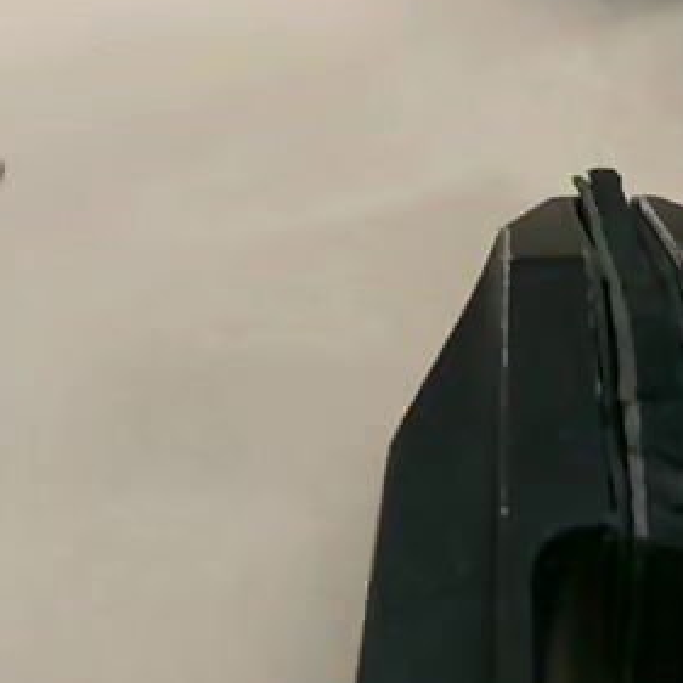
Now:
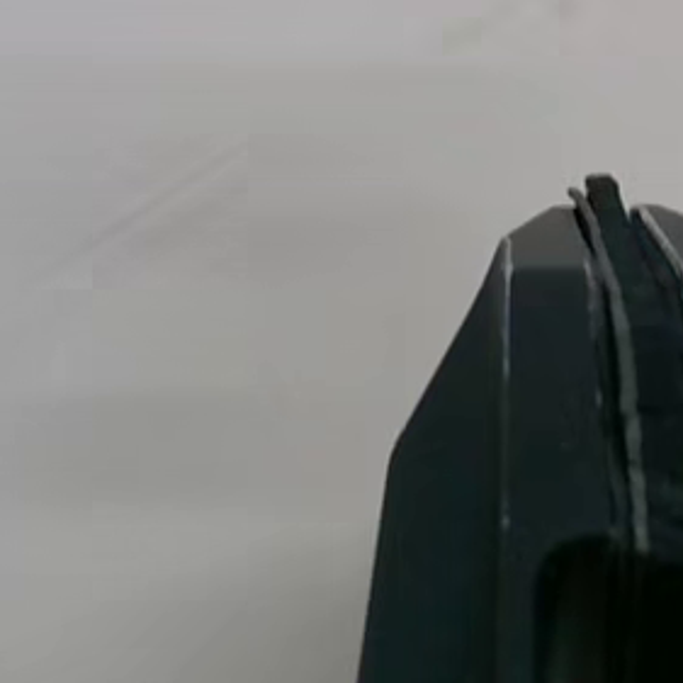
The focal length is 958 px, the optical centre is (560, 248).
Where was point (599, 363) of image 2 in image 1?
on the gripper
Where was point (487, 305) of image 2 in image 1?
on the gripper
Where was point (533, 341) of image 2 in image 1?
on the gripper
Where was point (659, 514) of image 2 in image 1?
on the gripper
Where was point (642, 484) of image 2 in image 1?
on the gripper
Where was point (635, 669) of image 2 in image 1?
on the gripper
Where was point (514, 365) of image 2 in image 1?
on the gripper
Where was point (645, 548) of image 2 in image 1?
on the gripper
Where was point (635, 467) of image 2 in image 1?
on the gripper
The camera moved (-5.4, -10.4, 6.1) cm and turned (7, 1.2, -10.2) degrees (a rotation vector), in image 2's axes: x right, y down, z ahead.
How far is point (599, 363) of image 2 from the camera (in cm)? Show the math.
Match in image 1: it moves with the camera, so can't triangulate
Depth ~ 6.5 cm
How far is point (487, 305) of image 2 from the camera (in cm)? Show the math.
Match in image 1: it moves with the camera, so can't triangulate
Depth ~ 7.0 cm
